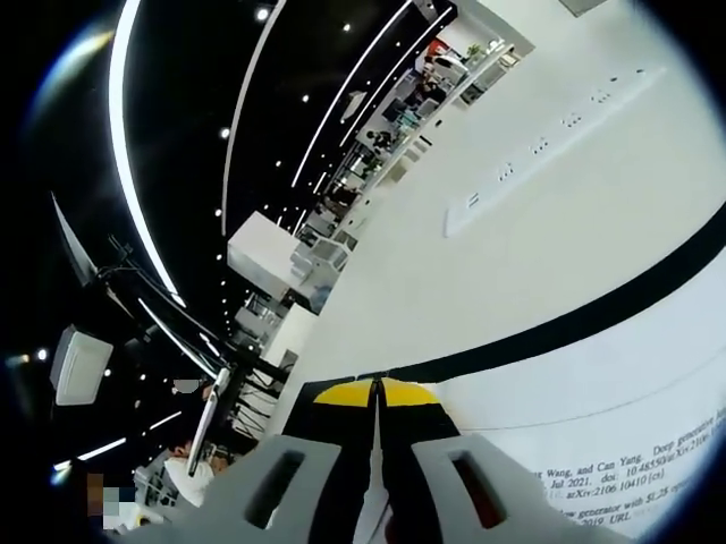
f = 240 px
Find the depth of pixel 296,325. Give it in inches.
I'd estimate 72.4 in.
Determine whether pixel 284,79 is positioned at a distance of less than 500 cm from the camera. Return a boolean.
True
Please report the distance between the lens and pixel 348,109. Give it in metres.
Estimated at 4.818 m.
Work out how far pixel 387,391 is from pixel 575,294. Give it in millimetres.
The distance is about 87 mm.
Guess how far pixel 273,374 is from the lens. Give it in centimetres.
Roughly 56.4 cm.
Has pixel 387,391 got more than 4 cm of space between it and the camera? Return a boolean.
True
